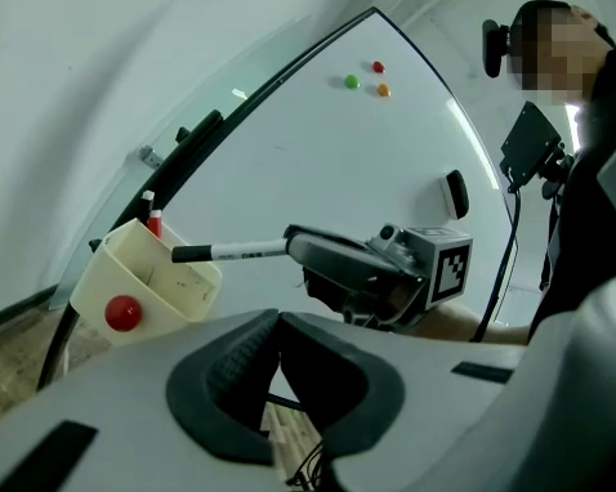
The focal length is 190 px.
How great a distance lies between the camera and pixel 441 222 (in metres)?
0.411

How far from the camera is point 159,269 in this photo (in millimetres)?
174

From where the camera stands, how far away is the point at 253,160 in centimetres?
24.2

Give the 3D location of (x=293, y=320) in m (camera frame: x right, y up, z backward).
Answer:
(-0.007, -0.039, -0.101)

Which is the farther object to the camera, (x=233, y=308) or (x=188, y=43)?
(x=188, y=43)

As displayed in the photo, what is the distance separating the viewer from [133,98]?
14.24 inches

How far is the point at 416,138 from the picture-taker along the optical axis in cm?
35.7

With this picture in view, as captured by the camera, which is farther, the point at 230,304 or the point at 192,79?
the point at 192,79

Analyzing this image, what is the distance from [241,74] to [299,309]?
1.138 m

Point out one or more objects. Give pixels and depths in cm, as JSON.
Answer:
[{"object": "green magnet", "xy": [351, 81], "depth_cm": 27.4}, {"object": "red-capped pen", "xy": [156, 224], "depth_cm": 16.8}, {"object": "orange magnet", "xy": [384, 89], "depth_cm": 30.6}]

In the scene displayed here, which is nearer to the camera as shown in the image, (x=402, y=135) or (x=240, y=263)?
(x=240, y=263)

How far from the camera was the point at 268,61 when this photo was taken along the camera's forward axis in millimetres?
795

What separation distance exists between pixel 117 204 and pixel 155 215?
0.808 m

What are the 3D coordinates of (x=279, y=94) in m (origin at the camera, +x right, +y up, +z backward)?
(-0.038, 0.230, -0.239)

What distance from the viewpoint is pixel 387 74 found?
0.313 metres

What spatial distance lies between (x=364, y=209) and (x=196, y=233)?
10.30 inches

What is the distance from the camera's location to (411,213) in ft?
1.206

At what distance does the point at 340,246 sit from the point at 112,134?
0.817m
